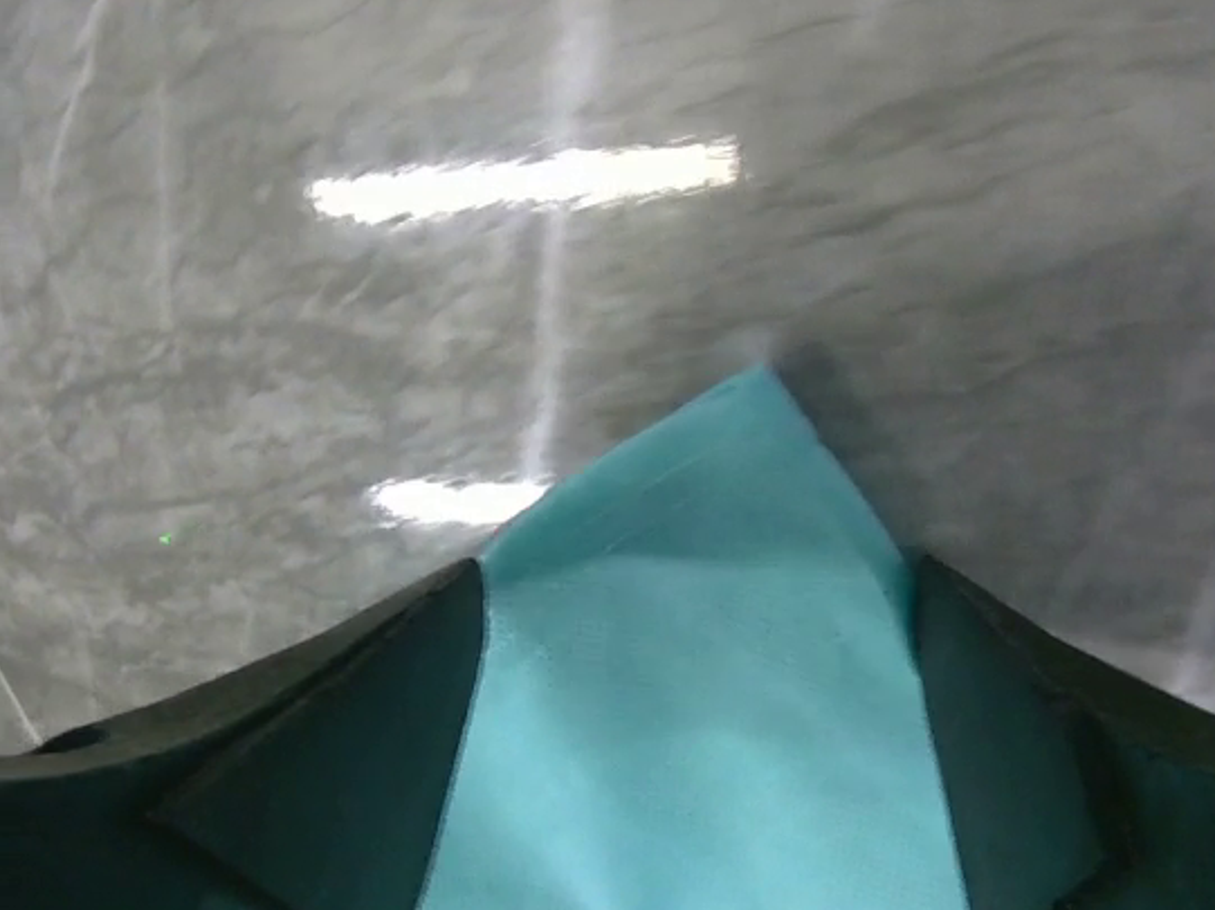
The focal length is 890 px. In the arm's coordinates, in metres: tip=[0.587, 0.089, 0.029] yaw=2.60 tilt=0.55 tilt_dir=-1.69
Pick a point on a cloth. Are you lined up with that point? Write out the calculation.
Cloth: pixel (697, 823)
Spot straight below the gripper: (699, 573)
Error right in the picture ≈ -0.001 m
Error up in the picture ≈ -0.053 m
Picture right, in the arm's axes = (cos(yaw), sin(yaw)) = (cos(2.60), sin(2.60)) = (-0.857, 0.516)
Picture up, in the arm's axes = (-sin(yaw), cos(yaw)) = (-0.516, -0.857)
Move = error right × picture right + error up × picture up = -0.001 × (-0.857, 0.516) + (-0.053) × (-0.516, -0.857) = (0.028, 0.045) m
New position = tip + move = (0.587, 0.089) + (0.028, 0.045) = (0.615, 0.134) m
Length of the move = √(0.028² + 0.045²) = 0.053 m
Lined up (within 0.02 m)? 0.053 ≥ 0.02, so no
